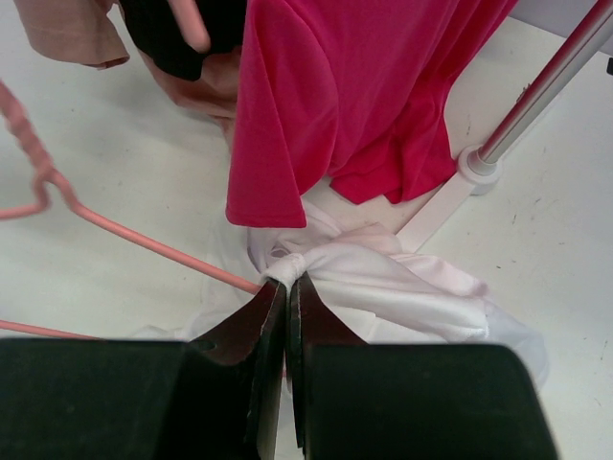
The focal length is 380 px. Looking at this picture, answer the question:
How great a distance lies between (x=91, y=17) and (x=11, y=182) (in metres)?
0.242

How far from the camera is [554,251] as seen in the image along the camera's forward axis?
45.4cm

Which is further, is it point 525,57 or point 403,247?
point 525,57

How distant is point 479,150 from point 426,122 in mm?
70

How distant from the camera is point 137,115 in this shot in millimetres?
479

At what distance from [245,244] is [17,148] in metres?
0.310

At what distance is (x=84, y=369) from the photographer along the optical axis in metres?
0.033

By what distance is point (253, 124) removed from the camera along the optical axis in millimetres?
216

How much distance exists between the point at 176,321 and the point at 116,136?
24.7 centimetres

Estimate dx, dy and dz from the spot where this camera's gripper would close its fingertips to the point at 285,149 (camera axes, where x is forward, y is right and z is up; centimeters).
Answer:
(8.7, -0.7, 7.1)

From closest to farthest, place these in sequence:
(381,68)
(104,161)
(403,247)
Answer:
(381,68) < (403,247) < (104,161)

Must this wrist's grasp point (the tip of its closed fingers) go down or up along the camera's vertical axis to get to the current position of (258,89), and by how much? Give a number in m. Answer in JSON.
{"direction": "up", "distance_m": 0.091}

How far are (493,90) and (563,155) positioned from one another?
130mm

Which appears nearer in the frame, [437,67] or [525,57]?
[437,67]

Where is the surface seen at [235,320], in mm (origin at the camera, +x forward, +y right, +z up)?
(92, -18, -21)

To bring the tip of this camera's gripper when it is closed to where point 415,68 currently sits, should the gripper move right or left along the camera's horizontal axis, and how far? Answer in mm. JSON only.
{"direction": "right", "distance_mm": 101}

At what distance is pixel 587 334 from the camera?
423 mm

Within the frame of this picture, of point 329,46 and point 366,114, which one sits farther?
point 366,114

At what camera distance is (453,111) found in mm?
510

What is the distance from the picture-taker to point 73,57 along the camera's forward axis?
0.317m

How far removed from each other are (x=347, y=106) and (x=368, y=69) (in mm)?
31

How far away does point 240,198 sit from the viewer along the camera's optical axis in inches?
11.52

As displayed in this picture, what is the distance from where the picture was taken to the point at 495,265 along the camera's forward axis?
44.3 centimetres

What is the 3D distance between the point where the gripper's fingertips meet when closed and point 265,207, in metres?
0.154

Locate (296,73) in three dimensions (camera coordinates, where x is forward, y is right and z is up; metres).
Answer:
(0.198, -0.005, 0.086)

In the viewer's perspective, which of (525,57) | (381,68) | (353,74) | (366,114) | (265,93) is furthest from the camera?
(525,57)

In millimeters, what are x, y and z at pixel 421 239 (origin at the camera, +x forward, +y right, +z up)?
(428, 131, -4)
